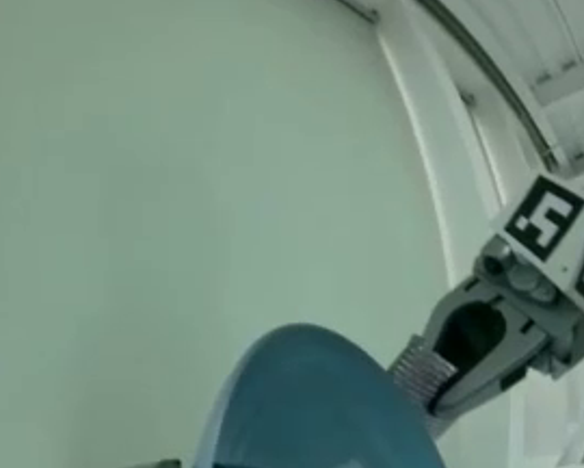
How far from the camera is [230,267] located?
0.556m

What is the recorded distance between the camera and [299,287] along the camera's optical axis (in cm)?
64.6

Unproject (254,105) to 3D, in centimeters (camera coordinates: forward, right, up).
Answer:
(75.4, -7.7, 29.8)

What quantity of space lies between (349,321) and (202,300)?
355 millimetres

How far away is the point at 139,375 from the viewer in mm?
390

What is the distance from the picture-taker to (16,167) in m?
0.373

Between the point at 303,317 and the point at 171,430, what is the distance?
1.077ft

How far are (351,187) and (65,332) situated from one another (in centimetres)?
74.5

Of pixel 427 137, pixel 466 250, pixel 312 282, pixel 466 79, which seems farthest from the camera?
pixel 466 79

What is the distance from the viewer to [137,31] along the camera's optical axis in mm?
620

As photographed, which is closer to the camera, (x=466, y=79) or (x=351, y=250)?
(x=351, y=250)

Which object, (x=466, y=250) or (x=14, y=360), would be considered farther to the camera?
(x=466, y=250)

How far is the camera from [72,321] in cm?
35.5

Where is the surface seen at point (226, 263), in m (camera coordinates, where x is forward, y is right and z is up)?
(0.553, -0.111, -0.049)

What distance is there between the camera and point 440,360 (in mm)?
242

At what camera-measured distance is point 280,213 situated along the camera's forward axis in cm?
68.1

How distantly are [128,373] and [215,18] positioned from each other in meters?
0.877

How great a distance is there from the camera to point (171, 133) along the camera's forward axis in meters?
0.576

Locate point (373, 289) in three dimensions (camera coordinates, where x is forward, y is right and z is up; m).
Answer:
(0.806, 0.199, -0.128)

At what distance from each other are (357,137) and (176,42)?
0.564 meters

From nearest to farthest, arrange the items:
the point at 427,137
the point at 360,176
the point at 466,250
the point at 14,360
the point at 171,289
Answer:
the point at 14,360 < the point at 171,289 < the point at 360,176 < the point at 466,250 < the point at 427,137

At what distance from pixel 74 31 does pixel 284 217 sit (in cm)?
56.8
